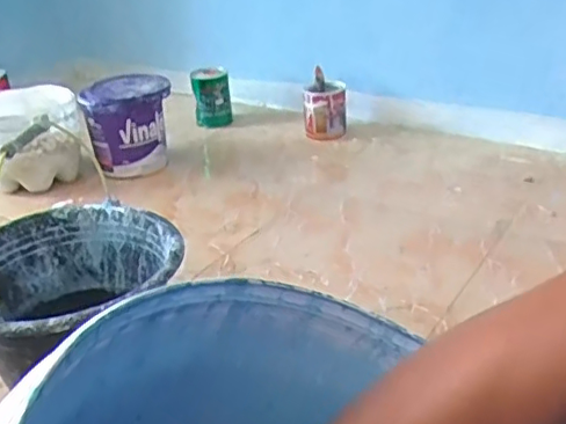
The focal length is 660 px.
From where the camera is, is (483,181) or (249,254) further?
(483,181)

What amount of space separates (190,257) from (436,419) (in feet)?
3.176

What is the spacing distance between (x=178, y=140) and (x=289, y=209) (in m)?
0.467

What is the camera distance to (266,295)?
345 millimetres

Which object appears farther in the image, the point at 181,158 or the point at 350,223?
the point at 181,158

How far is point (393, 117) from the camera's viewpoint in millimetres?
1660

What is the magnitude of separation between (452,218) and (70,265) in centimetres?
68.0

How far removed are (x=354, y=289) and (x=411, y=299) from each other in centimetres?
9.5

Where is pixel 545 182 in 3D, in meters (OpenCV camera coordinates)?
(0.513, -0.058, 1.294)

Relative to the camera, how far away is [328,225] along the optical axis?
1.245 metres

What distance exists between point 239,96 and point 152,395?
1.641 metres

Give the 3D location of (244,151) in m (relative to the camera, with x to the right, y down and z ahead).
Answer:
(-0.098, -0.154, 1.671)

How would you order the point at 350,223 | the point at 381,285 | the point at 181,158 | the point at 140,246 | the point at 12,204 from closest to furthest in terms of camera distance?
the point at 140,246
the point at 381,285
the point at 350,223
the point at 12,204
the point at 181,158

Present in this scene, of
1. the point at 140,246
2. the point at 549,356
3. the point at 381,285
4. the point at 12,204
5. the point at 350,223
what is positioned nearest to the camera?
the point at 549,356

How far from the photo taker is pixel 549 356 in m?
0.269

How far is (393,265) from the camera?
1127mm

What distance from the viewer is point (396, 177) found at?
51.71 inches

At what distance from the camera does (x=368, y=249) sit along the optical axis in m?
1.176

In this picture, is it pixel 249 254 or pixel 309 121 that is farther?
pixel 309 121

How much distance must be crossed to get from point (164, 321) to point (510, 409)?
159 millimetres

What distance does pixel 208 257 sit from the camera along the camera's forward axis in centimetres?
120.6

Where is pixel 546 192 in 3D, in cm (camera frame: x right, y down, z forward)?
(50.2, -3.6, 126.1)

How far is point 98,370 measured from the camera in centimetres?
28.3
